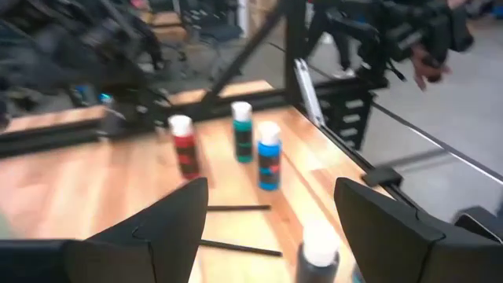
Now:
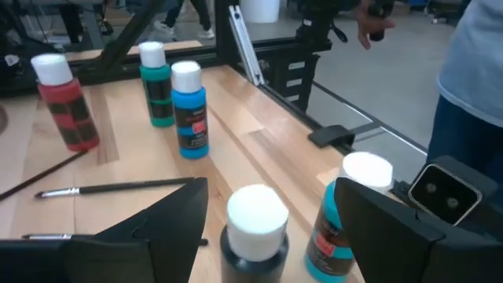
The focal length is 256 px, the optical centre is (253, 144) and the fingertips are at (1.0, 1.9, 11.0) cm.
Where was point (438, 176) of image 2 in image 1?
[470, 224]
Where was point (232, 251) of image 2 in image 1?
[305, 259]
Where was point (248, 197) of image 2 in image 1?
[314, 225]
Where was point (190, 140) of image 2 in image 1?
[267, 177]
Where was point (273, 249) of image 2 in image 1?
[329, 261]
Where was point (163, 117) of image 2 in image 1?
[244, 155]
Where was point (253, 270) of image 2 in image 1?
[316, 272]
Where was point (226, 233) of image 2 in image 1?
[302, 248]
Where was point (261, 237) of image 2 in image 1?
[323, 252]
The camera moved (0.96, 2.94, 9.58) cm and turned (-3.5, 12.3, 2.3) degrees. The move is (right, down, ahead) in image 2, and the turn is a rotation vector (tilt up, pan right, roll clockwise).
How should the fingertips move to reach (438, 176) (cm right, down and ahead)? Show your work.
In image 1: (470, 224)
Lens distortion: small
Corrected for the turn = (470, 224) rotated by (3.5, -12.3, -2.3) degrees = (389, 191)
Disparity in x = 389 - 438 = -49 px
Pixels from centre = 389 - 253 = 136 px
Depth = (focal length × move right - pixels from centre × move ahead) / disparity = (256 × 0.96 - 136 × 9.58) / (-49) = (245.76 - 1302.88) / (-49) = -1057.12 / (-49) = 21.6 cm
Right of the camera ≈ 15.9 cm
Down from the camera ≈ 2.8 cm
Offset = (right, down, depth) - fingertips = (15.9, 2.8, 21.6) - (1.0, 1.9, 11.0) = (14.9, 0.9, 10.6) cm
Would closing now pinch that exact spot? no
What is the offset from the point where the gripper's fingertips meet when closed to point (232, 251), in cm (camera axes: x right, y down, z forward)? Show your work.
In image 1: (305, 259)
Lens distortion: small, but the point shifts too little to triangulate reliably
Estimated depth ≈ 11.7 cm
Right of the camera = (x - centre x) × depth / focal length = (232 - 253) × 11.7 / 256 = -1.0 cm
Down from the camera = (y - centre y) × depth / focal length = (251 - 144) × 11.7 / 256 = 4.9 cm
Offset = (right, down, depth) - fingertips = (-1.0, 4.9, 11.7) - (1.0, 1.9, 11.0) = (-2.0, 3.0, 0.7) cm
Would closing now pinch that exact spot? no
